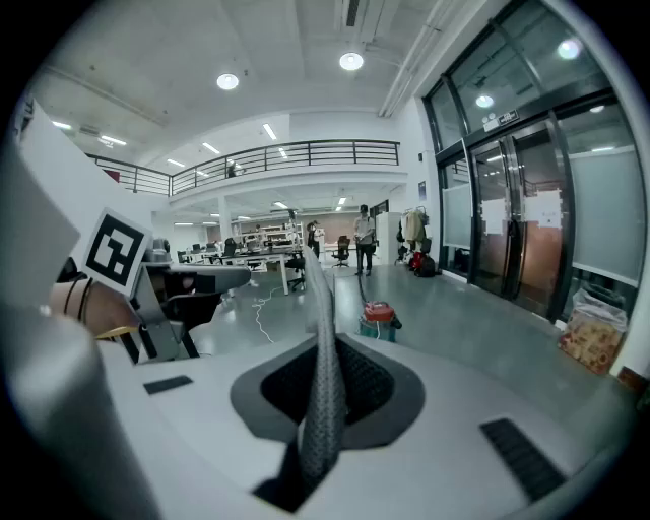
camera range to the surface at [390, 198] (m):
5.37
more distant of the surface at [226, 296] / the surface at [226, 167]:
surface at [226, 167]
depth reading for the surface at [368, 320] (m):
1.15
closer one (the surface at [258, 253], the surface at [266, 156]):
surface at [258, 253]
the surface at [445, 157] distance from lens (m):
2.50
